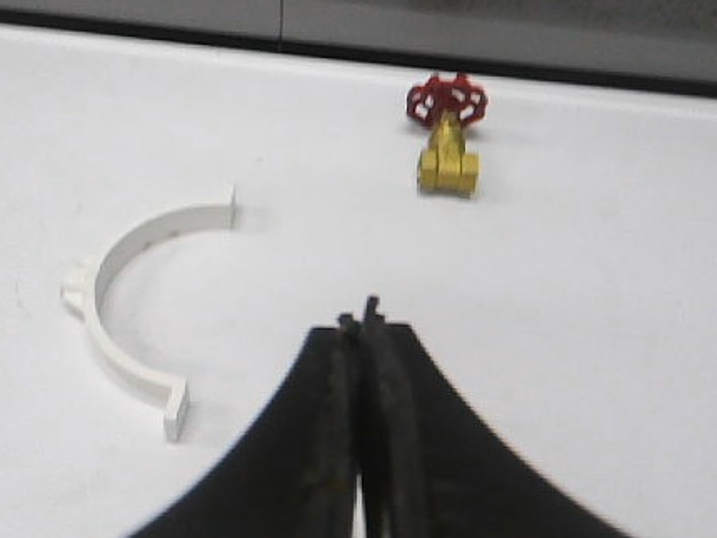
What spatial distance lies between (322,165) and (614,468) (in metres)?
0.24

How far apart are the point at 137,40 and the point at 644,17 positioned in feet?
1.15

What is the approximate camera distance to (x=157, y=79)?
0.54m

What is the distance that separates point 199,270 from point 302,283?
55 mm

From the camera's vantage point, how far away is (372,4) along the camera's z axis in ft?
1.77

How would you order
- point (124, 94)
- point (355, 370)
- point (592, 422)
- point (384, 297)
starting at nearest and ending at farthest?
point (355, 370), point (592, 422), point (384, 297), point (124, 94)

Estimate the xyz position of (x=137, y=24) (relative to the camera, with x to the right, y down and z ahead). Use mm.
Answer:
(-156, -173, 564)

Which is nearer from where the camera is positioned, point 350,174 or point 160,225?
point 160,225

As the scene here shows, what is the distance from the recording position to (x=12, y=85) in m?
0.52

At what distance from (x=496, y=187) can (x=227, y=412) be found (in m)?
0.22

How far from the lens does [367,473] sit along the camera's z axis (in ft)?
0.39

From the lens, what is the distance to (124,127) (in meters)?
0.51

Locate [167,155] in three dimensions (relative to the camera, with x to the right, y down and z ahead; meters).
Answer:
(-0.116, -0.069, 0.492)

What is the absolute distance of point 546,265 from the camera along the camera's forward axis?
1.526 feet

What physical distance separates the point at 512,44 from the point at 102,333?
344 millimetres

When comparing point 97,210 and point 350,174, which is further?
point 350,174

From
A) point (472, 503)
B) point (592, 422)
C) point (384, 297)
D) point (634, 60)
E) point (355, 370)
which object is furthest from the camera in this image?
point (634, 60)

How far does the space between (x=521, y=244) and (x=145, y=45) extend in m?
0.30

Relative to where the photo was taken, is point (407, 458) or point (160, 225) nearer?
point (407, 458)

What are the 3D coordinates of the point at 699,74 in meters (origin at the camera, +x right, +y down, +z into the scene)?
(0.242, -0.138, 0.573)

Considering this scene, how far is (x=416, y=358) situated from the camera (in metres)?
0.12

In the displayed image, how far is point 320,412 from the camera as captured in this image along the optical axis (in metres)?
0.10

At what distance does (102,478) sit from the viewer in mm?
358
